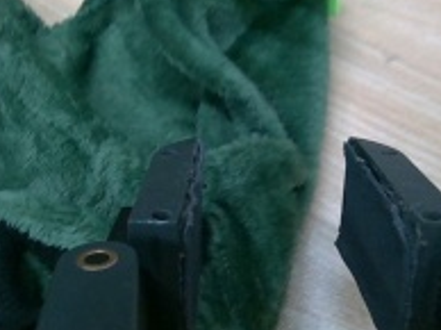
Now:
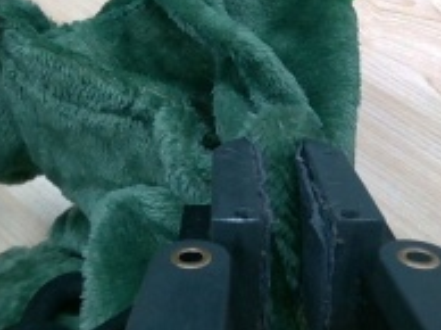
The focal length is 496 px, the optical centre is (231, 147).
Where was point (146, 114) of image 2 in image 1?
moved
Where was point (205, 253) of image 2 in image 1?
on the gripper
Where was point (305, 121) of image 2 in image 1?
moved
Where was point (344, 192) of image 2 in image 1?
on the gripper
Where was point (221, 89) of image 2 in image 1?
moved
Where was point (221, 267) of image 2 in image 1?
on the gripper
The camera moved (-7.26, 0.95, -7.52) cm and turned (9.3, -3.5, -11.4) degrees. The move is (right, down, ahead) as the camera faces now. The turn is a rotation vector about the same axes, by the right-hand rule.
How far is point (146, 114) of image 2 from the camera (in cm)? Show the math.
In image 1: it moved, so can't triangulate
Depth: about 12.4 cm
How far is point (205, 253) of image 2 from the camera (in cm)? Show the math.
In image 1: it moves with the camera, so can't triangulate
Depth: about 7.0 cm
